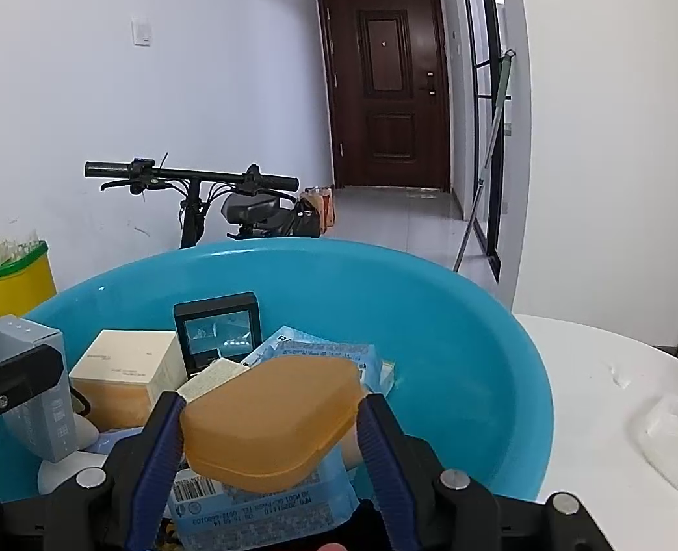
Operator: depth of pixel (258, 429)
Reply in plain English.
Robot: Relative to the camera, pixel (258, 429) sits at a depth of 9.4 cm.
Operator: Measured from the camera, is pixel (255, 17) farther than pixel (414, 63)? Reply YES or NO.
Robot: NO.
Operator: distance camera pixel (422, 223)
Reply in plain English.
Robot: The camera sees pixel (422, 223) at a depth of 319.2 cm.
